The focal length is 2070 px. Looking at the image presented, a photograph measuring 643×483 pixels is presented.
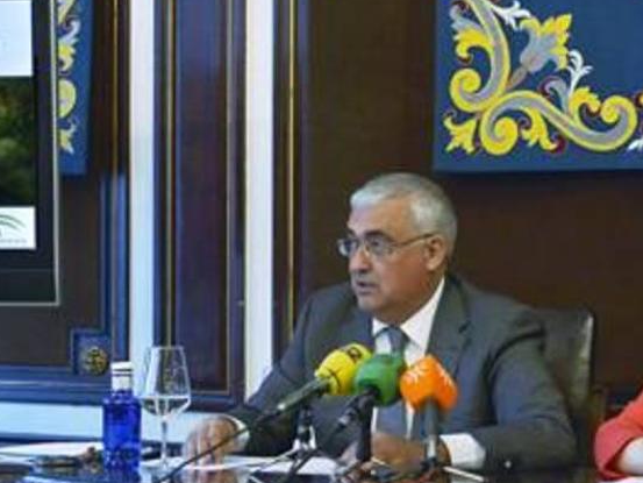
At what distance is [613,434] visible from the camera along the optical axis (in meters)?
3.59

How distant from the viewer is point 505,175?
450 cm

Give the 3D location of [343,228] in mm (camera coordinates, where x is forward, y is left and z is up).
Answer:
(4629, -50, 29)

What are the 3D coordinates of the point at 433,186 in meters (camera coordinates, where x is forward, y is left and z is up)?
(3.96, -0.21, 0.10)

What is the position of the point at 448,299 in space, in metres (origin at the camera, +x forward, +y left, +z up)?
(3.90, -0.24, -0.11)

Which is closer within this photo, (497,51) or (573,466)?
(573,466)

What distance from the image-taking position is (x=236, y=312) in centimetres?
478

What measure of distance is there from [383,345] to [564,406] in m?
0.38

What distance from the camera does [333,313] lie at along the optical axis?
13.1 feet

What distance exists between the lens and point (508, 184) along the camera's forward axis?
4.50 m

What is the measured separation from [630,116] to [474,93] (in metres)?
0.35

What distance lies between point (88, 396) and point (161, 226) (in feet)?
1.46

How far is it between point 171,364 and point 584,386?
859 millimetres

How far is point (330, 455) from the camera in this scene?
3709 mm

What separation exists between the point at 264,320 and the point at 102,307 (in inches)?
17.1

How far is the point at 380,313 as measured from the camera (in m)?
3.88

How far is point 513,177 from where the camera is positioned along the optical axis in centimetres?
450

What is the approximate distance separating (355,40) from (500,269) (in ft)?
1.99

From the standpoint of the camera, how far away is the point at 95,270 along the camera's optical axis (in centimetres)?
497

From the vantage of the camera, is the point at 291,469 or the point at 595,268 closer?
the point at 291,469

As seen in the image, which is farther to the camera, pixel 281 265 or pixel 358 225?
pixel 281 265
